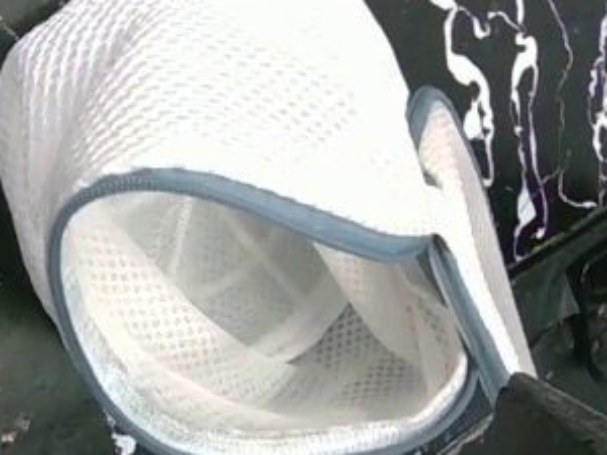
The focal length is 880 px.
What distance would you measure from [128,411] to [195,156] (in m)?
0.062

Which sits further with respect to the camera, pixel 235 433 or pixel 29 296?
pixel 29 296

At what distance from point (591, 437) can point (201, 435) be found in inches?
4.88

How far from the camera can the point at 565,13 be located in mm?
454

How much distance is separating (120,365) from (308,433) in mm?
63

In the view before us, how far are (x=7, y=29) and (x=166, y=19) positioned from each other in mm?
82

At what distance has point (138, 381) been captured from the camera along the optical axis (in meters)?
0.204

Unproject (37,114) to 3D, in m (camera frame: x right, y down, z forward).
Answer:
(-0.066, -0.028, 0.214)

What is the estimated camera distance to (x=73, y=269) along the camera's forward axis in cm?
18.0

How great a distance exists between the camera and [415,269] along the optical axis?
0.288 meters

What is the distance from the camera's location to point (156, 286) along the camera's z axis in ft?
0.889

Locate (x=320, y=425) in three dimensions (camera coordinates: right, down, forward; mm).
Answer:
(5, 56, 247)

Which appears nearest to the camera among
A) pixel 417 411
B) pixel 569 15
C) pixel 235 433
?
pixel 235 433

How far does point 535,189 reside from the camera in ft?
1.505

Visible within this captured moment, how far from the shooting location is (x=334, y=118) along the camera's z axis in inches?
8.59

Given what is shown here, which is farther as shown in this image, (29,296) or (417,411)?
(29,296)

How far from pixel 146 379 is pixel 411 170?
90 millimetres

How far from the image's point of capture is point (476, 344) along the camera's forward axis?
0.925 feet

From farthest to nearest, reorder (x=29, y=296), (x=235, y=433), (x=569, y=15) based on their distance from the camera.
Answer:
(x=569, y=15) > (x=29, y=296) > (x=235, y=433)

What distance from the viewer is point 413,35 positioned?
388 millimetres

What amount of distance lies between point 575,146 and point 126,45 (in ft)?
1.069

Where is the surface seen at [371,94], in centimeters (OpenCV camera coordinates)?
(1.8, -3.5, 23.6)
